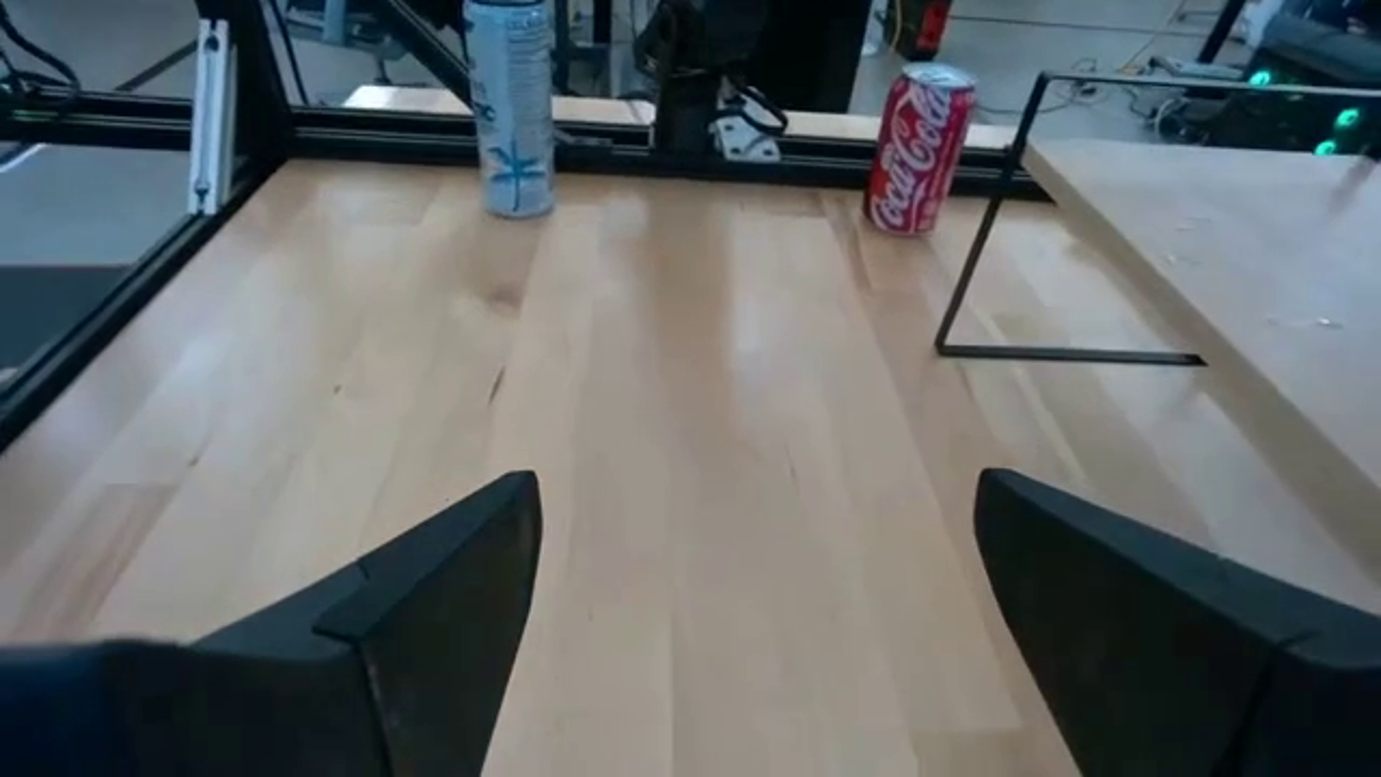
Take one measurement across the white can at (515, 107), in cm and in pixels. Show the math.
True size ~ 5.6 cm
Opposite edges: (473, 109), (550, 107)
Apparent size = sqrt((550 - 473)**2 + (109 - 107)**2) = 77 px
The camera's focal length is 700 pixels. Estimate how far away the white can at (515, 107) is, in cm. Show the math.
Distance = focal length * true size / apparent size = 700 * 5.6 / 77 = 50.9 cm
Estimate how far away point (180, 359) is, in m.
0.402
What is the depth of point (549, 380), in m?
0.411
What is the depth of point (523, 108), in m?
0.500
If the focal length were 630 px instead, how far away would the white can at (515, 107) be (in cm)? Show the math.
Distance = focal length * true size / apparent size = 630 * 5.6 / 77 = 45.8 cm
